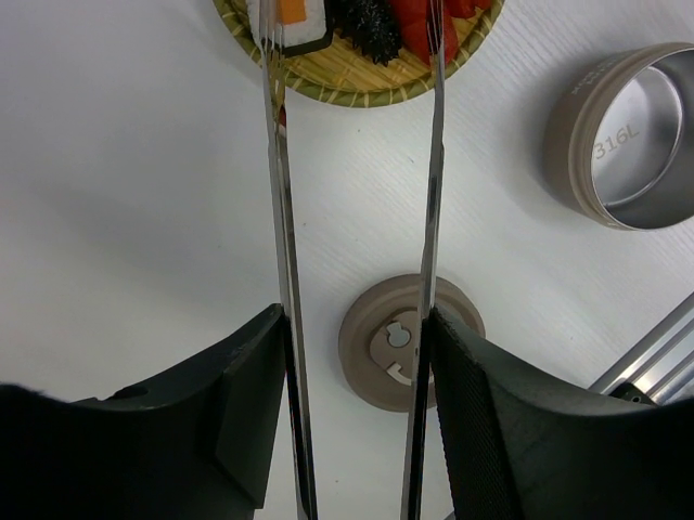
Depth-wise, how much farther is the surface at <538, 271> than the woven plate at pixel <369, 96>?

Around 0.085 m.

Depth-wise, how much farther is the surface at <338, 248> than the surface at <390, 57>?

Around 0.062 m.

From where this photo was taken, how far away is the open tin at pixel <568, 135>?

Around 0.264 m.

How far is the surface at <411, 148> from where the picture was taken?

Around 0.290 m.

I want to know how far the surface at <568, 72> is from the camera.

Around 0.285 m.

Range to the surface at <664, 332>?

Around 0.377 m.

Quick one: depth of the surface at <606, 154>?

Around 0.305 m.

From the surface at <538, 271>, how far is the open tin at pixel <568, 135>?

Around 0.116 m.

